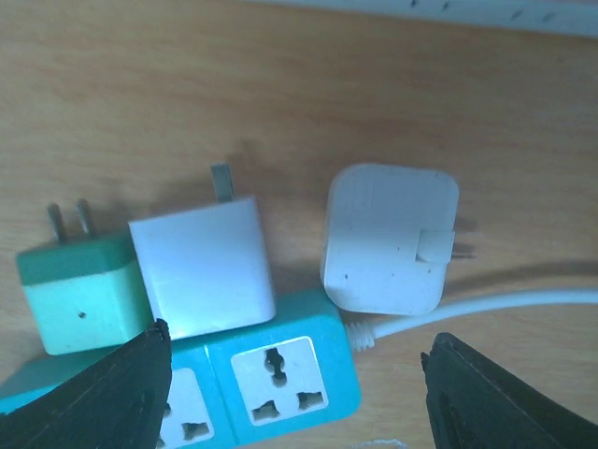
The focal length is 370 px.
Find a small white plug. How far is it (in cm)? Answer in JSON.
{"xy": [391, 214], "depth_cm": 15.4}
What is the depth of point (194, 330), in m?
0.146
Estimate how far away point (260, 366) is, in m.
0.147
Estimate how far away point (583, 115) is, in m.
0.169
